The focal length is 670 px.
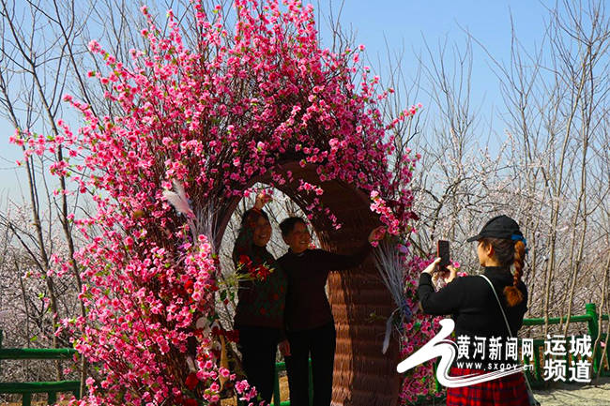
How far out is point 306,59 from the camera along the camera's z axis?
153 inches

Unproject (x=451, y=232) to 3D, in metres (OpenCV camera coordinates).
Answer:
(1.71, 0.34, 7.80)

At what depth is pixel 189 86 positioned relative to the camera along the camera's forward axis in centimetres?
341

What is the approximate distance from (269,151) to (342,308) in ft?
5.44

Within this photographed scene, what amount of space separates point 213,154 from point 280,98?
23.8 inches

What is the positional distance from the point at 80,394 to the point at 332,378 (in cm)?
168

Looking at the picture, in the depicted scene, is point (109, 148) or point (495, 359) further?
point (109, 148)

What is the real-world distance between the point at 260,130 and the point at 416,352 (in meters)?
1.72

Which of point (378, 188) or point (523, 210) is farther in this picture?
point (523, 210)

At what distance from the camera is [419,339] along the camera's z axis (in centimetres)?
438

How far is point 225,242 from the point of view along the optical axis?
8.01 meters

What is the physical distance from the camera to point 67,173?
135 inches

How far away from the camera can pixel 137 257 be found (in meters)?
3.27

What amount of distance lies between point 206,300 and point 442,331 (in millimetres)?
1206

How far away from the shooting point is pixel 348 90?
4.19 m

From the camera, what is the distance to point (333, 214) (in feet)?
15.8

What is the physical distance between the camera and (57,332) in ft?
11.2

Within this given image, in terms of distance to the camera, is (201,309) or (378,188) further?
(378,188)

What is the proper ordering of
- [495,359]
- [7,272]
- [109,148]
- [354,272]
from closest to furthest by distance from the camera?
[495,359] < [109,148] < [354,272] < [7,272]

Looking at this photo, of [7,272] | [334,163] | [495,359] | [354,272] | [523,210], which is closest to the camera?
[495,359]

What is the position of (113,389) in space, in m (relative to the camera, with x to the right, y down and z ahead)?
(-0.97, 0.94, 3.38)

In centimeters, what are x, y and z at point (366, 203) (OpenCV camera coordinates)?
(39, 1, 427)

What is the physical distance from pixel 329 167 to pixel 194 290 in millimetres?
1368
